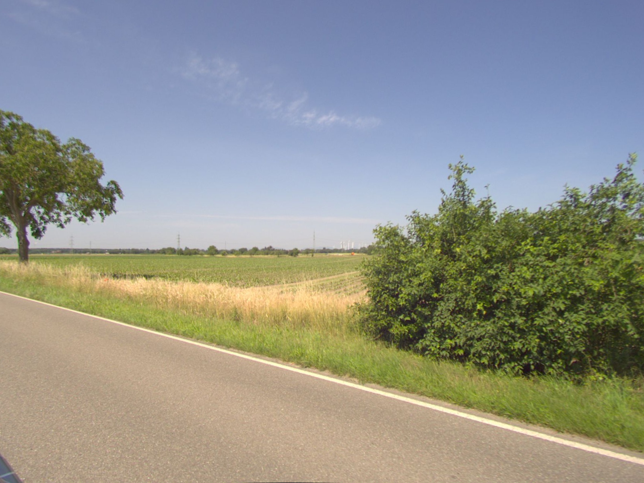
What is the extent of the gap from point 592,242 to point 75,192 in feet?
90.3

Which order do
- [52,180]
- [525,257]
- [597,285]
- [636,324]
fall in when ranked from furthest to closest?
1. [52,180]
2. [525,257]
3. [597,285]
4. [636,324]

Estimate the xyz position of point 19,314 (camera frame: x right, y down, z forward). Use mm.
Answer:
(-7388, 1740, 9287)

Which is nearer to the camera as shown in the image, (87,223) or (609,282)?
(609,282)

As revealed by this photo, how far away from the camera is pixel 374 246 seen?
729 centimetres

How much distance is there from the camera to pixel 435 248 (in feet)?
22.5

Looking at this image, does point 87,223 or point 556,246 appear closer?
point 556,246

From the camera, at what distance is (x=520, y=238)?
538 cm

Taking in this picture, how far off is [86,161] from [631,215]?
2854 cm

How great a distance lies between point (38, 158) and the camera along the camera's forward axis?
21.6 metres

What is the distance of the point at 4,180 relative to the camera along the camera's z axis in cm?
2367

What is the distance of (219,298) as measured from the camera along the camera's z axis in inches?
373

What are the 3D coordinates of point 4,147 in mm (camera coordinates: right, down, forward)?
(-18945, -5414, 22602)

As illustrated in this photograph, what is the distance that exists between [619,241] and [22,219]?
30.9m

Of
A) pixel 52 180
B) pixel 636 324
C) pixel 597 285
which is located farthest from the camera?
pixel 52 180

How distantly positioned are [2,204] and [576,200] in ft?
104

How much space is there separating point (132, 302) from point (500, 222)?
1045cm

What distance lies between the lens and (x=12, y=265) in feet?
76.7

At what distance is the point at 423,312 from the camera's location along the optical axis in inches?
583

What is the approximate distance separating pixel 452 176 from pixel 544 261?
156 cm

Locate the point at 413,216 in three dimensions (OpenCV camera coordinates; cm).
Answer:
(167, -44, 755)

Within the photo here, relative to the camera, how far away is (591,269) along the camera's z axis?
15.9 ft
